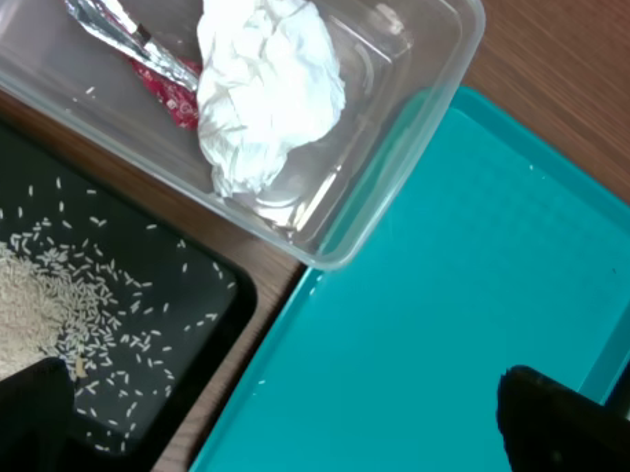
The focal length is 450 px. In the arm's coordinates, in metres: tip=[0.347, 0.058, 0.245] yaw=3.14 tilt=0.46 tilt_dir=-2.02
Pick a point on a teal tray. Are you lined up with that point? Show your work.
Teal tray: pixel (508, 274)
Spot straight below the gripper: (219, 254)
Error right in the picture: about 0.251 m
Error up in the picture: about -0.022 m
Picture right, in the arm's axes = (cos(yaw), sin(yaw)) = (cos(3.14), sin(3.14)) = (-1.000, 0.002)
Picture up, in the arm's axes = (-sin(yaw), cos(yaw)) = (-0.002, -1.000)
Move = error right * picture right + error up * picture up = 0.251 * (-1.000, 0.002) + (-0.022) * (-0.002, -1.000) = (-0.251, 0.023) m
New position = tip + move = (0.347, 0.058) + (-0.251, 0.023) = (0.096, 0.081) m
Distance to move = sqrt((-0.251)^2 + 0.023^2) = 0.252 m
Lined up (within 0.02 m)? 0.252 >= 0.02, so no
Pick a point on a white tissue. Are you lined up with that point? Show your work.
White tissue: pixel (273, 86)
Spot straight below the gripper: (219, 254)
Error right in the picture: about 0.033 m
Error up in the picture: about 0.116 m
Picture right, in the arm's axes = (cos(yaw), sin(yaw)) = (cos(3.14), sin(3.14)) = (-1.000, 0.002)
Picture up, in the arm's axes = (-sin(yaw), cos(yaw)) = (-0.002, -1.000)
Move = error right * picture right + error up * picture up = 0.033 * (-1.000, 0.002) + 0.116 * (-0.002, -1.000) = (-0.033, -0.116) m
New position = tip + move = (0.347, 0.058) + (-0.033, -0.116) = (0.314, -0.058) m
Distance to move = sqrt((-0.033)^2 + (-0.116)^2) = 0.121 m
Lined up (within 0.02 m)? 0.121 >= 0.02, so no
